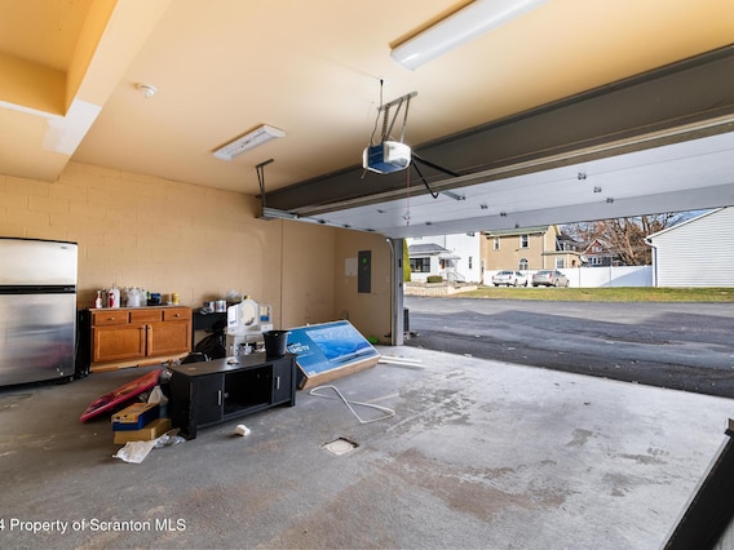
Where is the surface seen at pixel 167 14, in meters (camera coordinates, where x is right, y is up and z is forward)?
(-1.33, 1.73, 2.32)

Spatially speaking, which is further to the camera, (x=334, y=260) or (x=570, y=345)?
(x=334, y=260)

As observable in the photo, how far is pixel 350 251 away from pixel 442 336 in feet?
10.2

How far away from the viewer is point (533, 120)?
346cm

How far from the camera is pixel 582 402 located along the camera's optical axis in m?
4.02

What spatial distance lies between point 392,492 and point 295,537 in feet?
2.24

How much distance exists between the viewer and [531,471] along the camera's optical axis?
8.30 ft

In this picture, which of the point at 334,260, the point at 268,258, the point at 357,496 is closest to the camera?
the point at 357,496

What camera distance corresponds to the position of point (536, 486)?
2.35 m

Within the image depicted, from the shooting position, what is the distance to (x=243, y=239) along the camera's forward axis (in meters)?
7.25

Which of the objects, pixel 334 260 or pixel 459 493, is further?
pixel 334 260

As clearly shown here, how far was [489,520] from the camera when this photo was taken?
2.00 meters

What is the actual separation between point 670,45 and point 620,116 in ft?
1.82

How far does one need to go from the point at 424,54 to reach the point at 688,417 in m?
4.36

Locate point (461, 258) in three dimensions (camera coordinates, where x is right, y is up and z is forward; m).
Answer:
(6.49, 1.09, 23.50)

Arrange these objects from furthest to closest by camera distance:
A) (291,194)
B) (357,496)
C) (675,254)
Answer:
(675,254) → (291,194) → (357,496)

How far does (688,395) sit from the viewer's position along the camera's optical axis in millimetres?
4202

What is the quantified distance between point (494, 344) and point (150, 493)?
679cm

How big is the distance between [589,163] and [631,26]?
1217 millimetres

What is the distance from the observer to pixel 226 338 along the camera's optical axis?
5.28 metres

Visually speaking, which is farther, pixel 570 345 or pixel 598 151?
pixel 570 345

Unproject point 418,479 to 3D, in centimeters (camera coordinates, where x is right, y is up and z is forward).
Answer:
(36, -143, 241)

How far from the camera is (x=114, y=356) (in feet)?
17.2
